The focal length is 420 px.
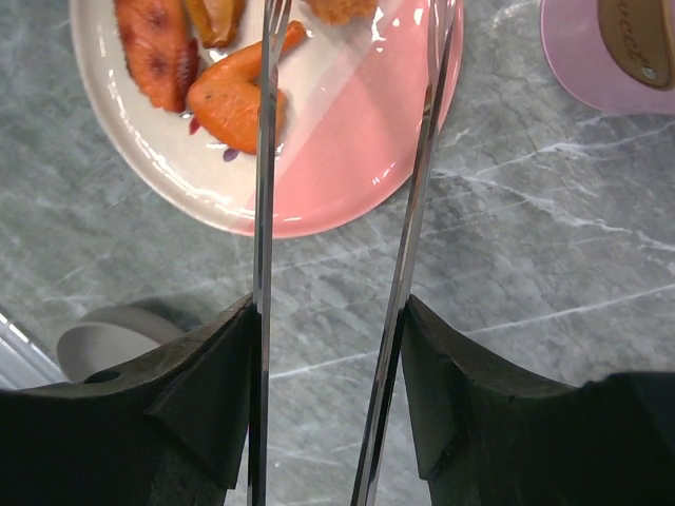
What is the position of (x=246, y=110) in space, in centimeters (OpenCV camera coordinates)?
(-5.2, -7.4, 21.7)

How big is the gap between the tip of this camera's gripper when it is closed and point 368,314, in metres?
0.14

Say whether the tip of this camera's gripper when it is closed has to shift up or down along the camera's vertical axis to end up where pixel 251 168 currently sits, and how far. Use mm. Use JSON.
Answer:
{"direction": "up", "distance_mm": 68}

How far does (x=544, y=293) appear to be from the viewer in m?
0.26

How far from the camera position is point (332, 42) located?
0.722 feet

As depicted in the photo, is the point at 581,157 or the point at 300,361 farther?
the point at 300,361

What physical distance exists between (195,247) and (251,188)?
0.202 ft

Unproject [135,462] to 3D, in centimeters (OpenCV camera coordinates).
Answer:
(-3.1, 3.2, 6.1)

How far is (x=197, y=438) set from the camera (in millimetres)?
82

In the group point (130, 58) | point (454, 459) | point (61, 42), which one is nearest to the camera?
point (454, 459)

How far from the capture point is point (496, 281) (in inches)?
10.43

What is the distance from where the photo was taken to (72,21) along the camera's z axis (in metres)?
0.22

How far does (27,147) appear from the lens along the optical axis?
0.27 metres

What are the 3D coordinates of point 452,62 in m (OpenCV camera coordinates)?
(0.056, -0.097, 0.213)

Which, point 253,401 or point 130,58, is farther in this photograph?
point 130,58

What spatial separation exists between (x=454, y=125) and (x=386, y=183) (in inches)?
1.99

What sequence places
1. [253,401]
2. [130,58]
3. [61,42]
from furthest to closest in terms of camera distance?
[61,42]
[130,58]
[253,401]

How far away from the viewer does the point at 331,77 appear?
0.23 meters

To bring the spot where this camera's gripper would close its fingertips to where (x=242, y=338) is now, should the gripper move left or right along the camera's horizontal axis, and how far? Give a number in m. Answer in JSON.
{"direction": "left", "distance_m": 0.024}

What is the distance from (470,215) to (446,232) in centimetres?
1.8

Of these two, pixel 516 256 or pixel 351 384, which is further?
pixel 351 384

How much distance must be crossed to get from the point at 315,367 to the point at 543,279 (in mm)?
165

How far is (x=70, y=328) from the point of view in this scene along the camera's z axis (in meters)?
0.26

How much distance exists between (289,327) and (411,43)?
0.19 meters

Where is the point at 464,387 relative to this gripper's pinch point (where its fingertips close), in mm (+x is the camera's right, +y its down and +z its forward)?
(26, 5, -79)

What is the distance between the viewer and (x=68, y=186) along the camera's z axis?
271mm
